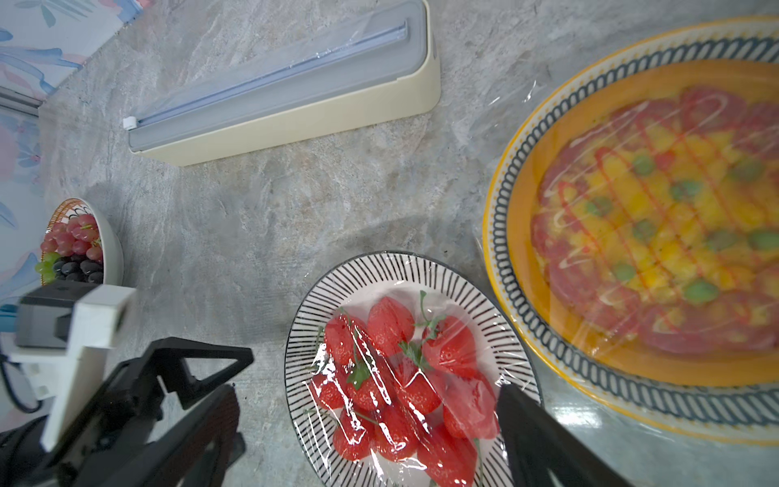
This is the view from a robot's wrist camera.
* **end effector approach offset of the strawberry plate at column 404, row 352:** 0.10 m
* **end effector approach offset of the orange plate at column 691, row 73:** 0.12 m
* **the orange plate at column 691, row 73 horizontal offset from tool tip:** right 0.18 m
* **the orange plate at column 691, row 73 up/down offset (gripper frame):** up 0.10 m
* **the strawberry plate at column 404, row 352 L/R of the jaws:** right
